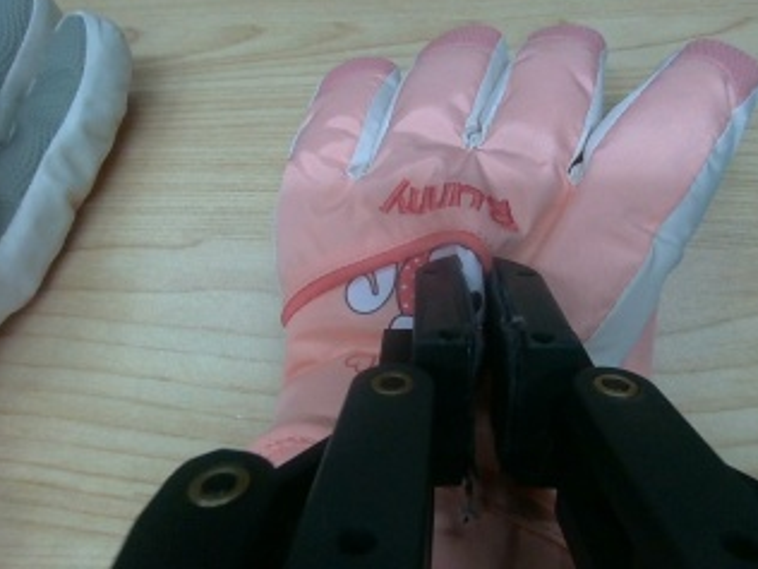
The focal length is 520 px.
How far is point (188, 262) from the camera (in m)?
0.161
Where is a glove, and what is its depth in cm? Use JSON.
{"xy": [461, 159], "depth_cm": 12.6}
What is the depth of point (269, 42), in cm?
20.0
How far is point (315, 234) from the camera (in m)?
0.131
